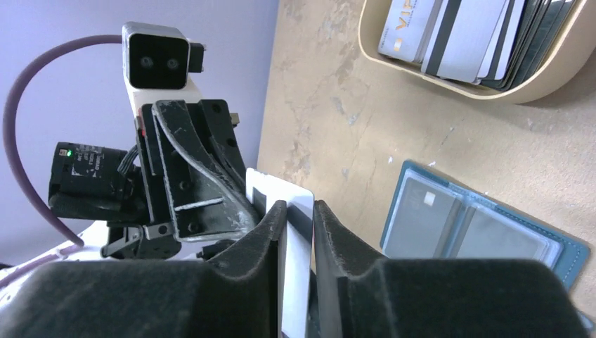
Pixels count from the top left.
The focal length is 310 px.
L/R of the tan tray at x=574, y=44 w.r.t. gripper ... Right
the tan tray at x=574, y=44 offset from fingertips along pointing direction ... 7.4 cm
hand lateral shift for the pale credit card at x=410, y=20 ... 9.6 cm to the right
